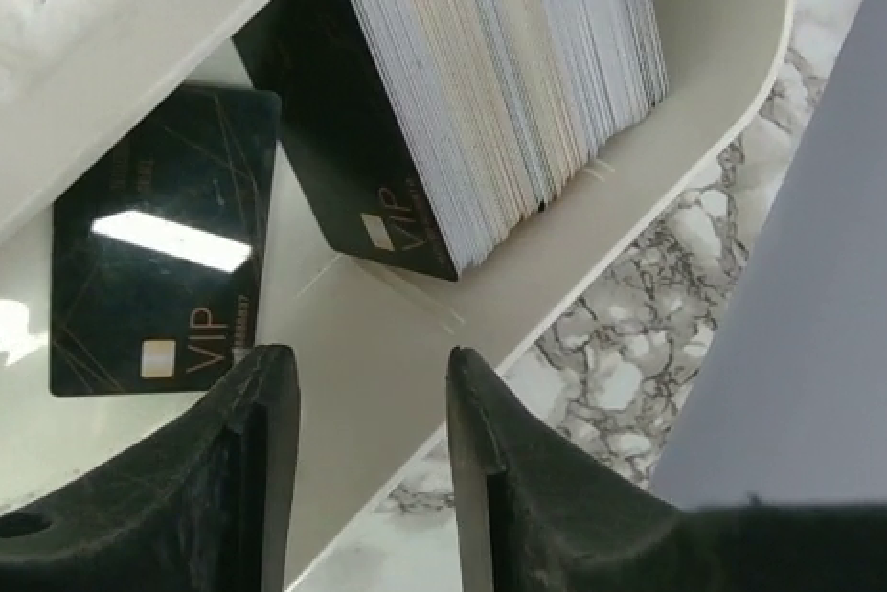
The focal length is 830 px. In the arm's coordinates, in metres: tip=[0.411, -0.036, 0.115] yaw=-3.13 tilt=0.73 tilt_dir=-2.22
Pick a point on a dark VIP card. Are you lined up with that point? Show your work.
Dark VIP card: at (165, 209)
Spot straight below the gripper: (227, 245)
Offset right in the picture: about -0.015 m
Offset up in the picture: about 0.011 m
Picture right, in the arm's axes = (cos(yaw), sin(yaw)) = (cos(-3.13), sin(-3.13)) = (-1.000, -0.012)
Picture up, in the arm's axes = (-sin(yaw), cos(yaw)) = (0.012, -1.000)
Move = offset right * picture right + offset up * picture up = -0.015 * (-1.000, -0.012) + 0.011 * (0.012, -1.000) = (0.015, -0.011) m
New position = tip + move = (0.411, -0.036) + (0.015, -0.011) = (0.426, -0.047) m
Length of the move = sqrt(0.015^2 + (-0.011)^2) = 0.019 m
Lined up (within 0.02 m)? 0.019 < 0.02, so yes
